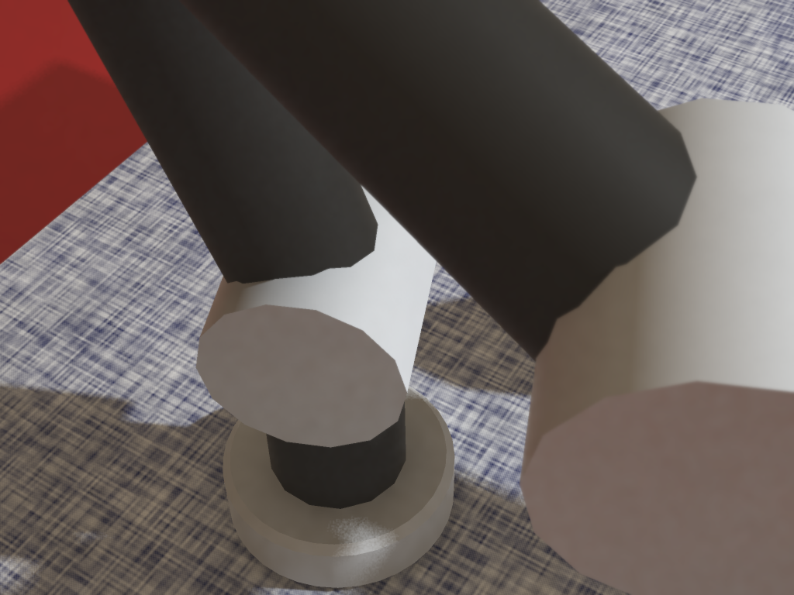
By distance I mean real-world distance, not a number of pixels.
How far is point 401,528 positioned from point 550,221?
32.1 centimetres

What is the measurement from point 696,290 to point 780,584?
79 mm

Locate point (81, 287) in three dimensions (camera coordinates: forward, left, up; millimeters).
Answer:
(746, 186, 6)

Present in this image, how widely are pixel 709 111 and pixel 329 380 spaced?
231 millimetres

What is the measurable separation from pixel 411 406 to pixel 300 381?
13.8 centimetres

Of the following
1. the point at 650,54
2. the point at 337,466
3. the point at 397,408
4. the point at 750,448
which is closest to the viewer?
the point at 750,448

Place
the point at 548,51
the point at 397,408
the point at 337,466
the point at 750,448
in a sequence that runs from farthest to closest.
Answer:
the point at 337,466, the point at 397,408, the point at 548,51, the point at 750,448

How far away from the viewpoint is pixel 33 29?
6.552ft

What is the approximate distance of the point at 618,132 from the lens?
11.66 inches

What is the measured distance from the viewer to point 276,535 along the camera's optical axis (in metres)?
0.58

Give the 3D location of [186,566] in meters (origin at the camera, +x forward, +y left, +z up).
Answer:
(0.613, 0.102, -0.131)

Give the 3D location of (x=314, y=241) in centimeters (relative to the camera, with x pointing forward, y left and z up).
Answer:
(47.9, 3.1, 2.1)

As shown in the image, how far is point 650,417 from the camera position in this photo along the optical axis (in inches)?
10.35

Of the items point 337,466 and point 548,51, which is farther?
point 337,466

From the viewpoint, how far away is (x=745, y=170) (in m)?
0.30

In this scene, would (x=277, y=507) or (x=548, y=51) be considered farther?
(x=277, y=507)

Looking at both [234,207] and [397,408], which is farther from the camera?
[397,408]

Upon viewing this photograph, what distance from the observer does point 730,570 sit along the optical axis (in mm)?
297

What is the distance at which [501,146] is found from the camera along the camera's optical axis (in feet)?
0.96

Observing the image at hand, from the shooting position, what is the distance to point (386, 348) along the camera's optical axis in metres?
0.48

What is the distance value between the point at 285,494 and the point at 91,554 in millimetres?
104

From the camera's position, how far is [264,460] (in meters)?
0.61

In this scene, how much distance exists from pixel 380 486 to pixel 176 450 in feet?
0.42
